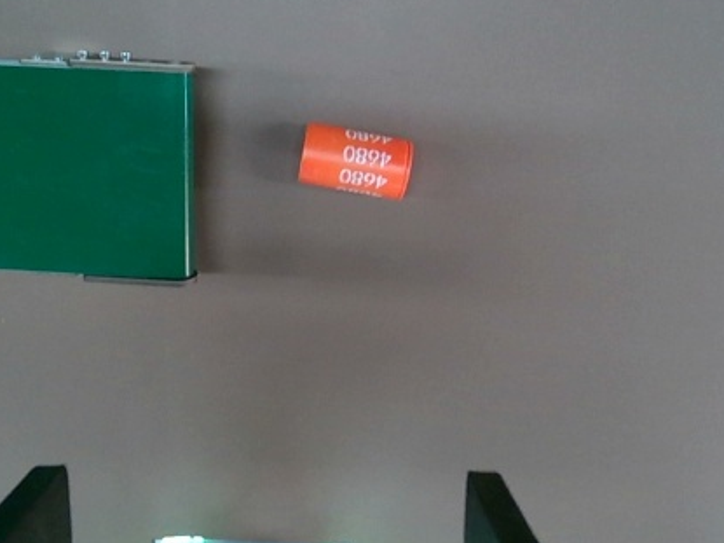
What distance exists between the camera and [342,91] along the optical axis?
0.511 meters

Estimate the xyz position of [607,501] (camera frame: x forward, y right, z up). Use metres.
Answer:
(0.679, 0.238, -0.223)

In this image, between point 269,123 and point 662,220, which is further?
point 662,220

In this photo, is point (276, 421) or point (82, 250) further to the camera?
point (276, 421)

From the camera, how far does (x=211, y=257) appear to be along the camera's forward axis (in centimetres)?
55.9

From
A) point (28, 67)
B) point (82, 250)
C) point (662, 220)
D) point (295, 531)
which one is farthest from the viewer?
point (295, 531)

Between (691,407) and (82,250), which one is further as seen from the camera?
(691,407)

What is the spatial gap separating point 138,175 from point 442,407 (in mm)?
342

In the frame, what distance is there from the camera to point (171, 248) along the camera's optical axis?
1.582ft

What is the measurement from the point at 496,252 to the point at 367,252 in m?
0.107

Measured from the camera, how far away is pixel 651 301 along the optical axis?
59.4cm

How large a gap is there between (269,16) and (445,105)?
0.149m

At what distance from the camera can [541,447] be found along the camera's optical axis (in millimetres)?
650

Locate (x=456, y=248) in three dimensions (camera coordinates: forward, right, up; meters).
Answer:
(0.567, 0.077, 0.019)

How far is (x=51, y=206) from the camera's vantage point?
18.19 inches

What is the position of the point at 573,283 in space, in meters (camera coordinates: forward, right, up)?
(0.584, 0.178, -0.010)

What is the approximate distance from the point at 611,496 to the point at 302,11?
0.533 metres

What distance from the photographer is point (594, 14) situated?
19.61 inches

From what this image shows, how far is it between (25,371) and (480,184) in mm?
433

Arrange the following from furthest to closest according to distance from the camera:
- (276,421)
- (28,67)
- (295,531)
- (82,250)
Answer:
(295,531) > (276,421) > (82,250) > (28,67)

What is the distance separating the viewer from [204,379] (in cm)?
60.6

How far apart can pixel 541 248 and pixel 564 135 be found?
9.5cm

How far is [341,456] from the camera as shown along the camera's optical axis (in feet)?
2.116
